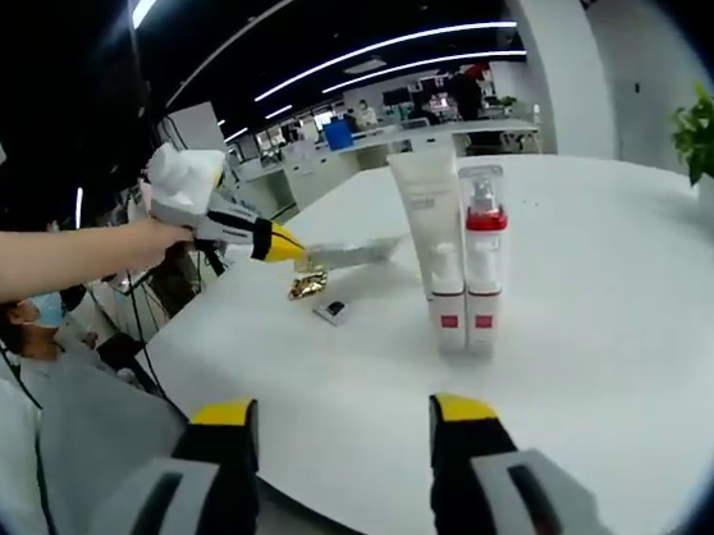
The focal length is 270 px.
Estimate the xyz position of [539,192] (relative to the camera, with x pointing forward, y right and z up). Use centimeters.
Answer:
(51.9, 43.8, 18.4)

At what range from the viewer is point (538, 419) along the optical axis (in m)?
0.157

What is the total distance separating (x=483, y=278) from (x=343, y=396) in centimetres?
17.0

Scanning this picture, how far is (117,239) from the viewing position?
0.653 feet

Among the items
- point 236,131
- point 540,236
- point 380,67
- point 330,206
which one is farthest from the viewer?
point 236,131

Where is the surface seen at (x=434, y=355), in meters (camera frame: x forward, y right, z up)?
(0.257, 0.080, -0.089)

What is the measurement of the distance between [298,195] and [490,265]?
3144 mm

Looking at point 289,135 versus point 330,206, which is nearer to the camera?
point 330,206

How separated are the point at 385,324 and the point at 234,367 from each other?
0.210m

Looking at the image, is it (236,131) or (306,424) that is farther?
(236,131)

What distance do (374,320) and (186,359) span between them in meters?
0.315

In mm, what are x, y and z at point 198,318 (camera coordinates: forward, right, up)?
(467, -317, -99)

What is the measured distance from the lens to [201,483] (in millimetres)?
44

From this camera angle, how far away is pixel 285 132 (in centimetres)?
500.2

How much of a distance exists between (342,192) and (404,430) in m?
0.869

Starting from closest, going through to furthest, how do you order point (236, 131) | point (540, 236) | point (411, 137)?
point (540, 236)
point (411, 137)
point (236, 131)

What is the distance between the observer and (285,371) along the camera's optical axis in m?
0.292

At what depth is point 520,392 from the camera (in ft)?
0.612

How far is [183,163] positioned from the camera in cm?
20.0

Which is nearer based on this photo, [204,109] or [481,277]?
[481,277]

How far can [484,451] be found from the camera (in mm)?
61

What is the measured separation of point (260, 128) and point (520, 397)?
20.197 ft

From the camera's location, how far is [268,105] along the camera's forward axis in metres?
4.826
